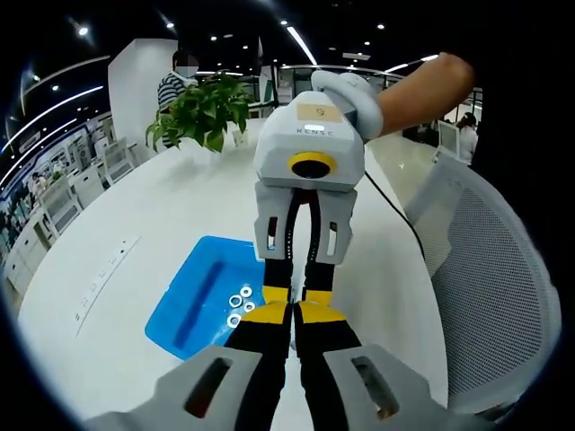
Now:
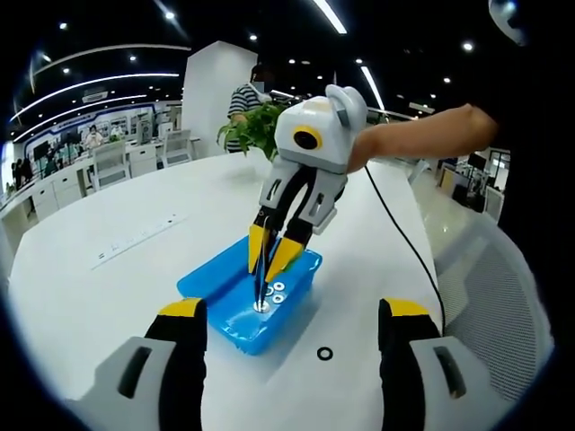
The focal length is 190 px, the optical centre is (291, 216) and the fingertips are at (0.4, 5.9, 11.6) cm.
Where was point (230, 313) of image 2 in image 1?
[207, 340]
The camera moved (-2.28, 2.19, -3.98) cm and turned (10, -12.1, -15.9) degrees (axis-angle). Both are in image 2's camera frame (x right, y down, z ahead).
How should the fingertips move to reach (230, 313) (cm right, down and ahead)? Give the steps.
Same point in image 1: (207, 340)
Lens distortion: too large to triangulate
Depth ≈ 21.5 cm
Right of the camera ≈ -8.0 cm
Down from the camera ≈ 12.7 cm
From the fingertips = (right, down, depth) − fingertips = (-8.0, 12.7, 21.5) − (0.4, 5.9, 11.6) = (-8.4, 6.8, 9.9) cm
If I closed now, would that point be between the fingertips? no
